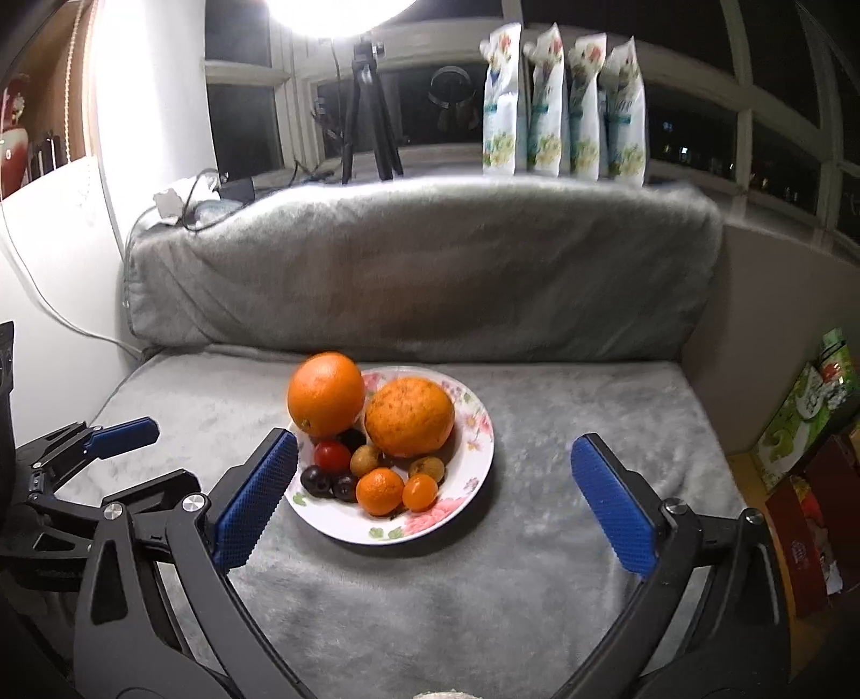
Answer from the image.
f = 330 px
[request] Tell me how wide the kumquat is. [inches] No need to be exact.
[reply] 1
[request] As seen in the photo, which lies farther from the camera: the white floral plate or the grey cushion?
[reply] grey cushion
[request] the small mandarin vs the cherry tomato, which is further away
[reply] cherry tomato
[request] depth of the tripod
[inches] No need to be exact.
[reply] 13
